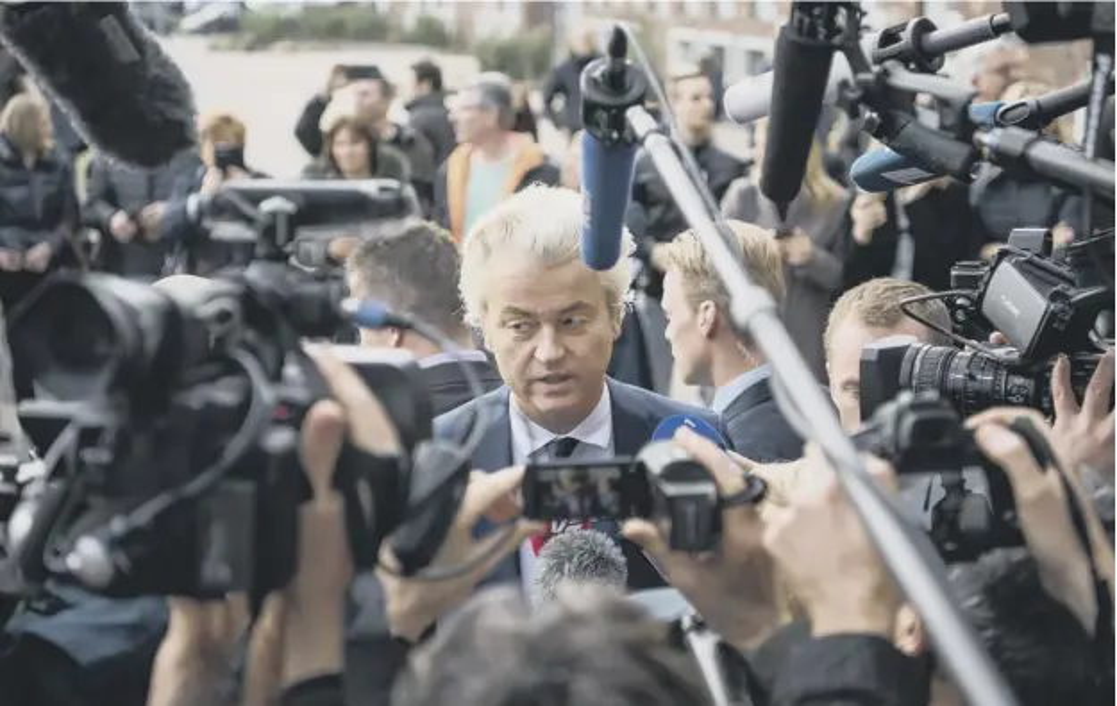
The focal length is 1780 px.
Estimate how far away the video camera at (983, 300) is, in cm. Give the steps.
Opposite edges: (862, 353), (1100, 353)
Physical size across the view ≈ 25.4 cm
Size in pixels = 1100 − 862 = 238 px
Depth = focal length × physical size ÷ size in pixels = 1780 × 25.4 ÷ 238 = 190.0 cm
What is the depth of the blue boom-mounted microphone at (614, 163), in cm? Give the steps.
Opposite edges: (614, 27), (613, 265)
Physical size across the view ≈ 23.2 cm
Size in pixels = √((614 − 613)² + (265 − 27)²) = 238 px
Depth = focal length × physical size ÷ size in pixels = 1780 × 23.2 ÷ 238 = 173.5 cm
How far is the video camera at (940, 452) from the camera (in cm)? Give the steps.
Opposite edges: (900, 392), (1017, 545)
Physical size across the view ≈ 16.6 cm
Size in pixels = √((1017 − 900)² + (545 − 392)²) = 193 px
Depth = focal length × physical size ÷ size in pixels = 1780 × 16.6 ÷ 193 = 153.1 cm
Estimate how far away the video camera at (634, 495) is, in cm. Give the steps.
Opposite edges: (525, 466), (722, 507)
Physical size across the view ≈ 17.8 cm
Size in pixels = √((722 − 525)² + (507 − 466)²) = 201 px
Depth = focal length × physical size ÷ size in pixels = 1780 × 17.8 ÷ 201 = 157.6 cm
